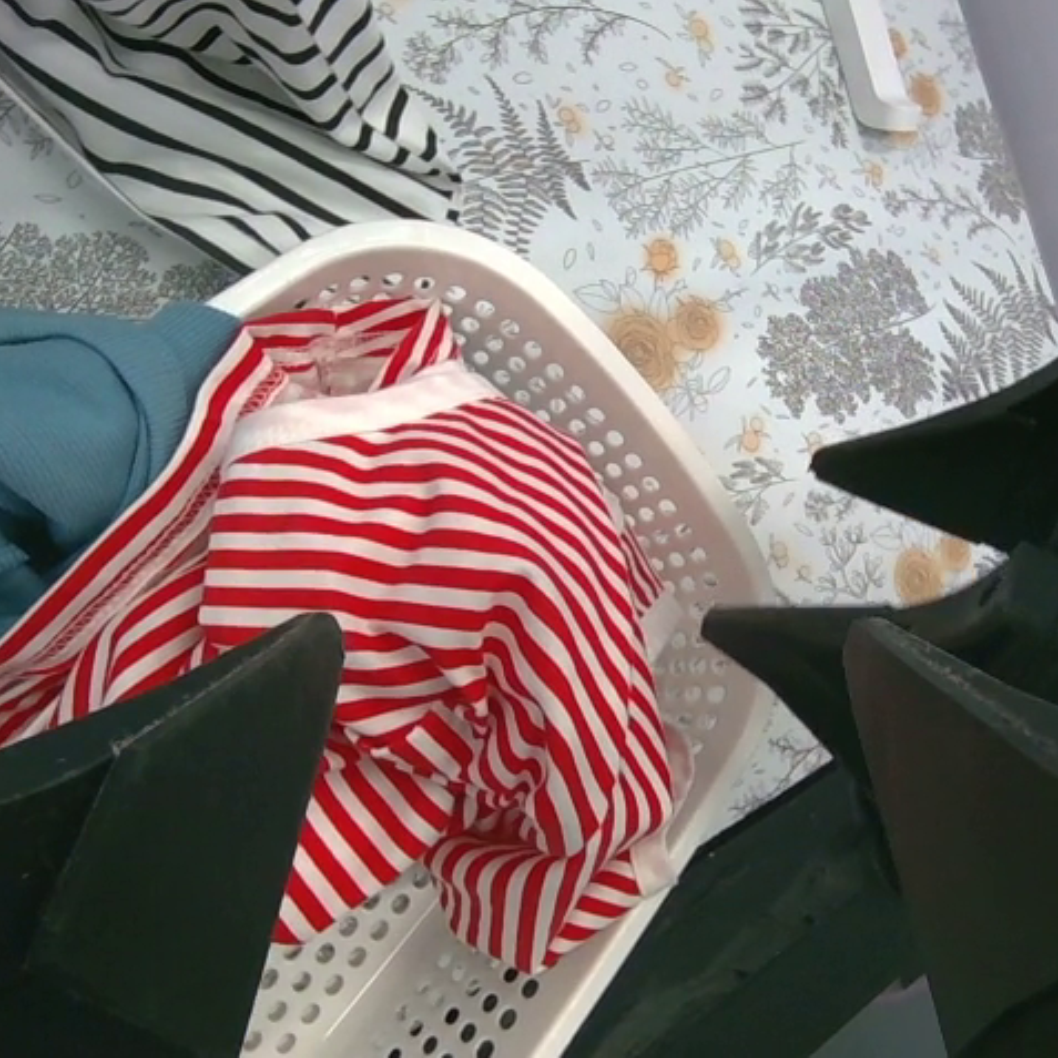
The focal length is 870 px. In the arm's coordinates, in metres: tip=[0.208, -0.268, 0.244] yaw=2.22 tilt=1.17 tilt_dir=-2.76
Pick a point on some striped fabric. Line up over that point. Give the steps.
Striped fabric: at (253, 120)
Where the gripper would land: (445, 659)
Offset right in the picture ≈ -0.039 m
Offset up in the picture ≈ 0.210 m
Picture right, in the arm's axes = (cos(yaw), sin(yaw)) = (cos(2.22), sin(2.22)) = (-0.605, 0.797)
Picture up, in the arm's axes = (-sin(yaw), cos(yaw)) = (-0.797, -0.605)
Move = offset right · picture right + offset up · picture up = -0.039 · (-0.605, 0.797) + 0.210 · (-0.797, -0.605) = (-0.144, -0.158) m
New position = tip + move = (0.208, -0.268) + (-0.144, -0.158) = (0.064, -0.426) m
Length of the move = √((-0.144)² + (-0.158)²) = 0.214 m
Already lined up (within 0.02 m)? 0.214 ≥ 0.02, so no
